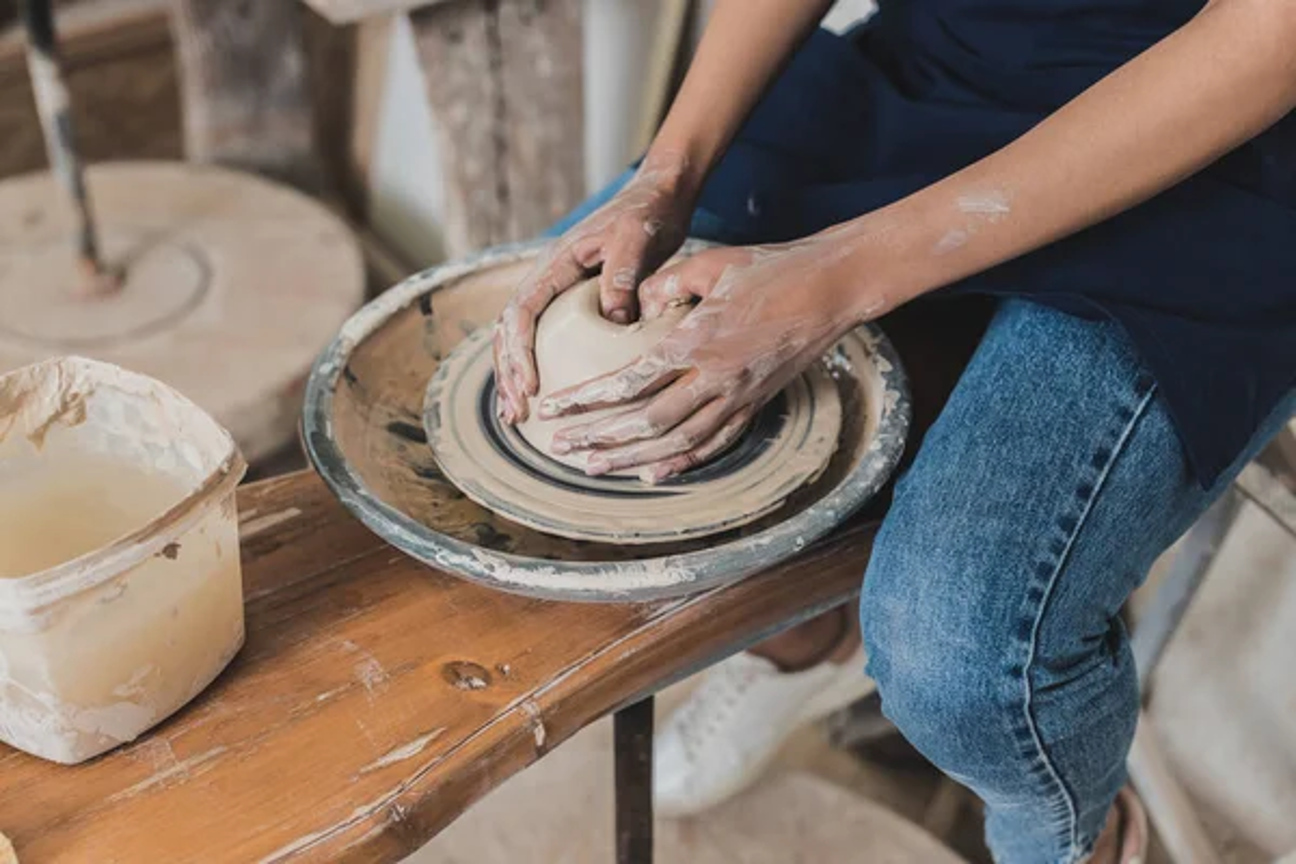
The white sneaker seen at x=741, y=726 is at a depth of 170.7 cm.
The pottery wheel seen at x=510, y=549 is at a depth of 121.9 cm.
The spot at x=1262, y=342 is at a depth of 123.6 cm.
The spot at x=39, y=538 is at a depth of 116.8 cm.
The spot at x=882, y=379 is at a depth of 128.2 cm.
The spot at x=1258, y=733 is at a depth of 171.1 cm.
